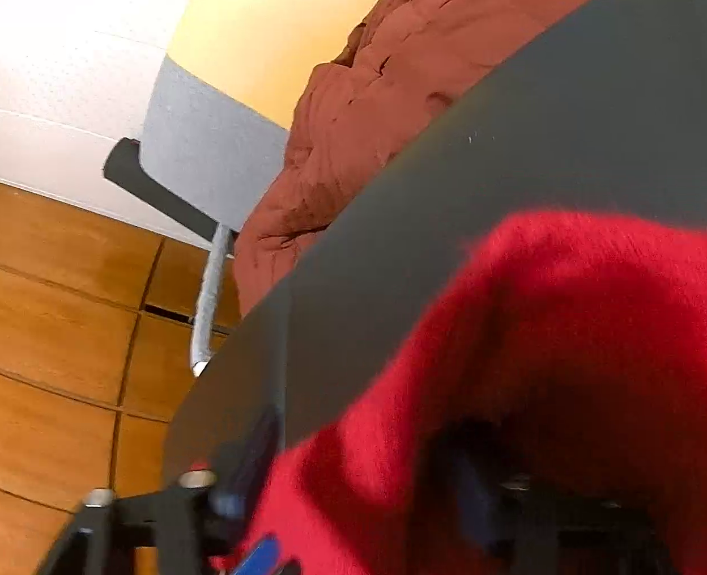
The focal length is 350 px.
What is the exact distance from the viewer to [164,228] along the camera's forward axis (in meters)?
1.371

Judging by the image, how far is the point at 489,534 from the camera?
56 mm

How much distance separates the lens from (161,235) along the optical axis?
139.0 cm

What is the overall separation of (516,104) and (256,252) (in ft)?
1.774

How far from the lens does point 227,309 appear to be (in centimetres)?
140.0

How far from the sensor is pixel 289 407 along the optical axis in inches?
9.47

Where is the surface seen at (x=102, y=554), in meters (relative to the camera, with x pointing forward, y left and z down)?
(0.041, 0.052, 0.053)

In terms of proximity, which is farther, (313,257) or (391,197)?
(313,257)

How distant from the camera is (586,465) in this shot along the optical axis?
2.97 inches

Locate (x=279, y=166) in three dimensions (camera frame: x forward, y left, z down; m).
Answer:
(0.808, 0.181, -0.299)

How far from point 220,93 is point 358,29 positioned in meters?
0.380

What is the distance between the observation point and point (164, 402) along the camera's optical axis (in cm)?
106.8

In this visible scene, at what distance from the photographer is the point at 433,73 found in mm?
265

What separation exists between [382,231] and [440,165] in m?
0.054

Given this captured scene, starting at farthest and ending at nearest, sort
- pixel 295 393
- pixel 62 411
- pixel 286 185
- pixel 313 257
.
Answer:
pixel 62 411 > pixel 286 185 > pixel 313 257 > pixel 295 393

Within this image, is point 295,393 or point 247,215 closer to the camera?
point 295,393

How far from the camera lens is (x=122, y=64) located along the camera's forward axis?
0.742m

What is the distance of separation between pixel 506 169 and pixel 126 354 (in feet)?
4.327

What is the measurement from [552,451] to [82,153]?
1.531m

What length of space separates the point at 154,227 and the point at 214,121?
2.772 feet

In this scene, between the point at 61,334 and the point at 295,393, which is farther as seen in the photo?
the point at 61,334

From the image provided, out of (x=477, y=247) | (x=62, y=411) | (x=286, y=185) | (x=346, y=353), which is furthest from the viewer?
(x=62, y=411)

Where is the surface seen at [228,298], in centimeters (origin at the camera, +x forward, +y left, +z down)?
(143.2, 53.6, 4.1)
